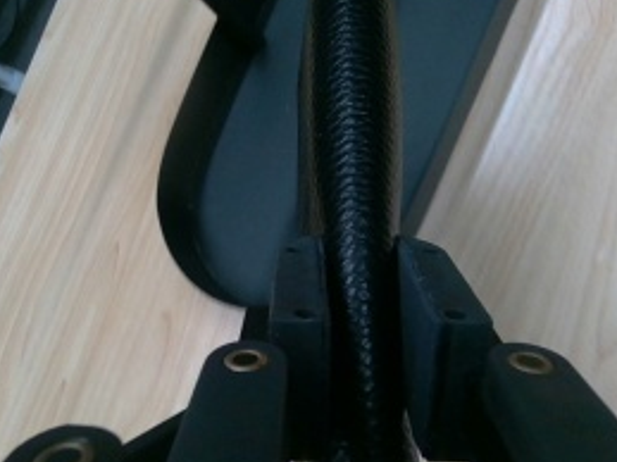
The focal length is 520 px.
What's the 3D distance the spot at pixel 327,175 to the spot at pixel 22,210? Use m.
0.357 m.
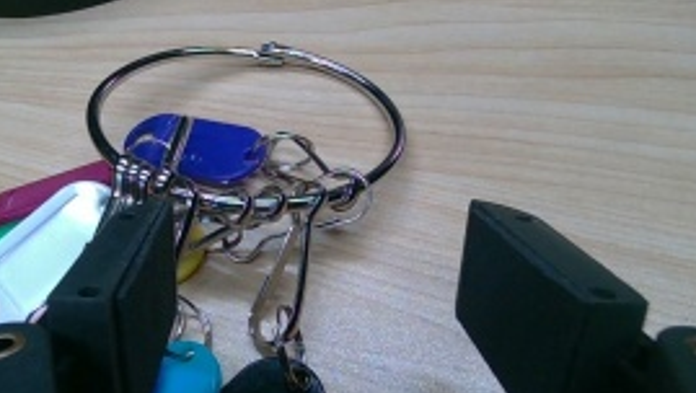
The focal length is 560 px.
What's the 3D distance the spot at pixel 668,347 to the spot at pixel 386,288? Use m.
0.072 m.
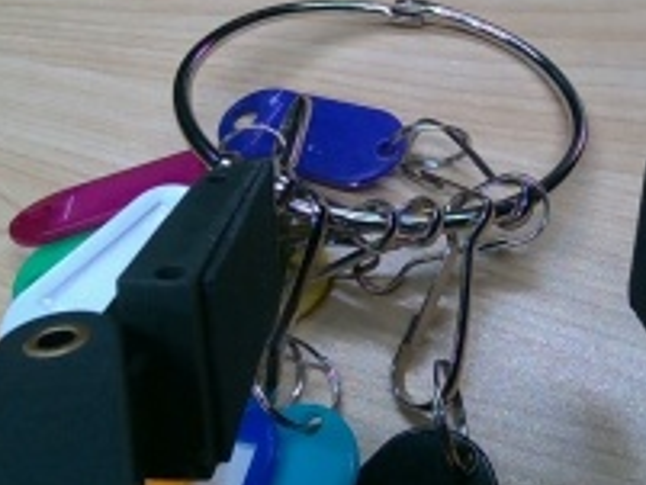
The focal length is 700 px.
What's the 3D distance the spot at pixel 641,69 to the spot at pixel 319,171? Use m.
0.082 m.
